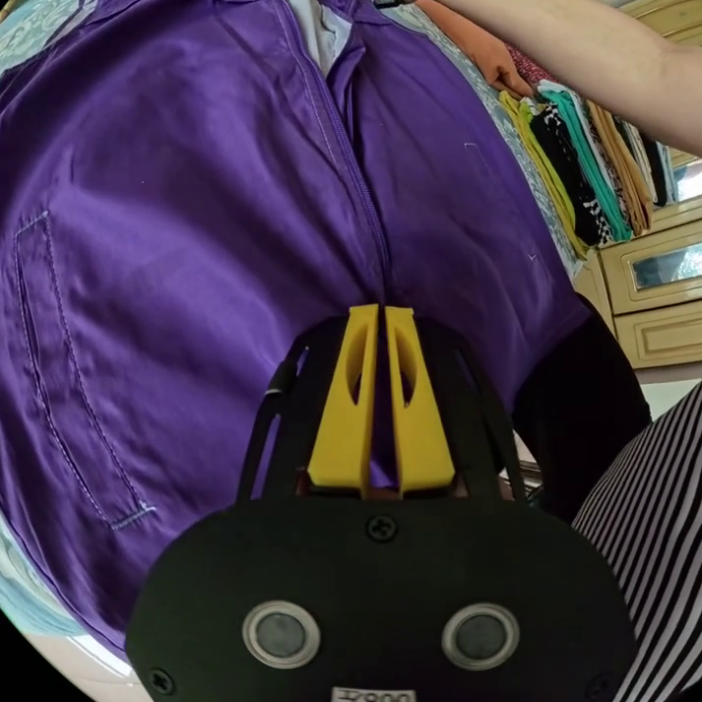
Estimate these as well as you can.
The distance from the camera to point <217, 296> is 12.1cm.
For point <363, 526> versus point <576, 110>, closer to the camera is point <363, 526>.
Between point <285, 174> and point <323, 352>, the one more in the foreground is point <323, 352>.
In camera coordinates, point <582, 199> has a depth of 32.5cm.
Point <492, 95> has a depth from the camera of 32.2cm.
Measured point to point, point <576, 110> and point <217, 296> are 60.3cm apart.
